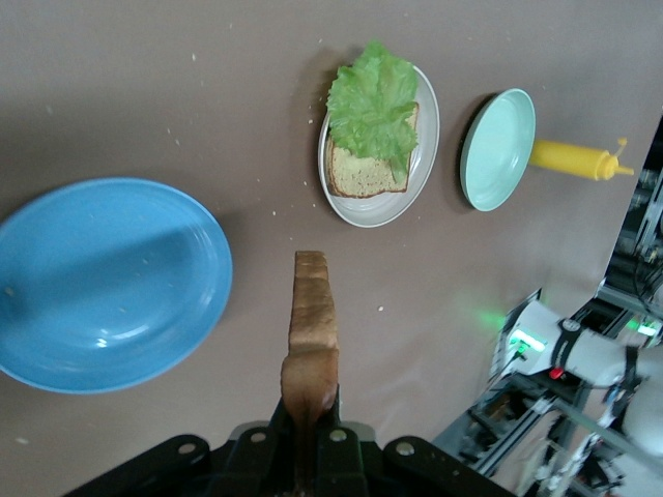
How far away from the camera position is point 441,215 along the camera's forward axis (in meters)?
0.662

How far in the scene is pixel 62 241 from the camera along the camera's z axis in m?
0.315

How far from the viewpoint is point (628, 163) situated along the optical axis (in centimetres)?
122.9

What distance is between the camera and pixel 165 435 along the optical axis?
0.457 meters

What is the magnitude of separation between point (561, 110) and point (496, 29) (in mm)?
324

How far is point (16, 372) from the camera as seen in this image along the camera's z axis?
31.1cm

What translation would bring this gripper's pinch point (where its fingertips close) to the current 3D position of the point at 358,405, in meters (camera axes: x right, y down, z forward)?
(0.053, 0.208, 0.543)

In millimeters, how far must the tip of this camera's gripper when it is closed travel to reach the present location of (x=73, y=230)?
263

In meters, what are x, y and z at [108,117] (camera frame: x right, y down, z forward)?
(-0.177, -0.105, 0.310)

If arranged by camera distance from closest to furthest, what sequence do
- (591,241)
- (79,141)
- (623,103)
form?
(79,141)
(623,103)
(591,241)

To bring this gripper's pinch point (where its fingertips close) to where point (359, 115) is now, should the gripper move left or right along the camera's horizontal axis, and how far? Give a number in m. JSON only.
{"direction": "right", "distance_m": 0.037}

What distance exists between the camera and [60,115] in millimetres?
291

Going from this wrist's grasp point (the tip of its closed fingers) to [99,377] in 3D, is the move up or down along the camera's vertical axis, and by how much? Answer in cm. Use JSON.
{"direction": "down", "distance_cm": 5.3}

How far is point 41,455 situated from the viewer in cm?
37.3

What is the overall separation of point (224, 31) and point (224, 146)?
0.098m

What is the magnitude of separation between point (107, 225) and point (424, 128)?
39.4 centimetres

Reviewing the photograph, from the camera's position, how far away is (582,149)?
69.3 cm

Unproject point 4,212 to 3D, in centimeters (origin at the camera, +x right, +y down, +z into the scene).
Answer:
(-24.1, -2.9, 29.0)

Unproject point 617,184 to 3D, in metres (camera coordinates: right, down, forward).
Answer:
(0.890, -0.213, 1.251)

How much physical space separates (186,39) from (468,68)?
0.407 m

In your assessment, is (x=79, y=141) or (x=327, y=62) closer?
(x=79, y=141)

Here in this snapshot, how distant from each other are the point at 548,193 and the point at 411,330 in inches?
19.00

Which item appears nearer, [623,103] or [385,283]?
[385,283]

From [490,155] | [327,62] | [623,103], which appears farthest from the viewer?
[623,103]

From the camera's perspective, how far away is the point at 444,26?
512 mm

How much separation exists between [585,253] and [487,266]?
2.187ft

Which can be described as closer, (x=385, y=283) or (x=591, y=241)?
(x=385, y=283)
